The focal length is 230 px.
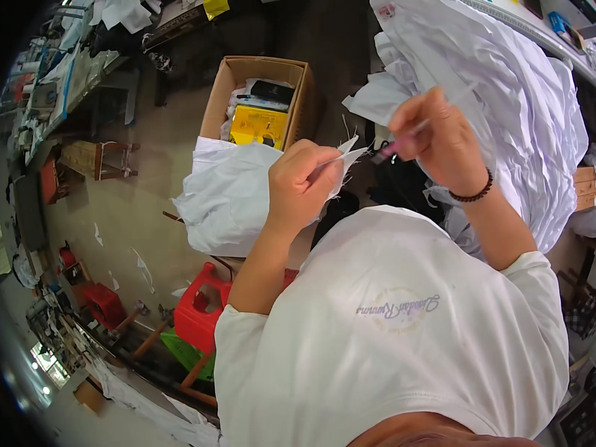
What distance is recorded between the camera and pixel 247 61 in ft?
1.887

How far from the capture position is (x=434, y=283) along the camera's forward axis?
180mm

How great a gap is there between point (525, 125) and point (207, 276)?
164.8cm

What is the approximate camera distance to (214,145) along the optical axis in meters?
0.668

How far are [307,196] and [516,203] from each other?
1.655ft

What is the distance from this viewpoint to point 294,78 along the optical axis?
587mm

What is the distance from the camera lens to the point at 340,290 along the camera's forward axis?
0.688 feet

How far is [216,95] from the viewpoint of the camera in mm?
632

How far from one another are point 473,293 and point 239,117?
74.3cm

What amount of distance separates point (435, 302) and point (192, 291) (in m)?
1.503

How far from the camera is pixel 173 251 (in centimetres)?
185.0

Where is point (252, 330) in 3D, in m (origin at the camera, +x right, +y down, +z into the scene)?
(-0.061, 0.135, 0.266)

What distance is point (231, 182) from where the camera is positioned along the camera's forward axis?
595 mm

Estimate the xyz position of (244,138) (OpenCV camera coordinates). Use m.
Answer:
(-0.176, -0.268, 0.688)

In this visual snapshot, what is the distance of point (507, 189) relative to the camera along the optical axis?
1.084 ft

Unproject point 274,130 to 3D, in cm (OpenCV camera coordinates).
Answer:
(-7.7, -28.2, 66.1)
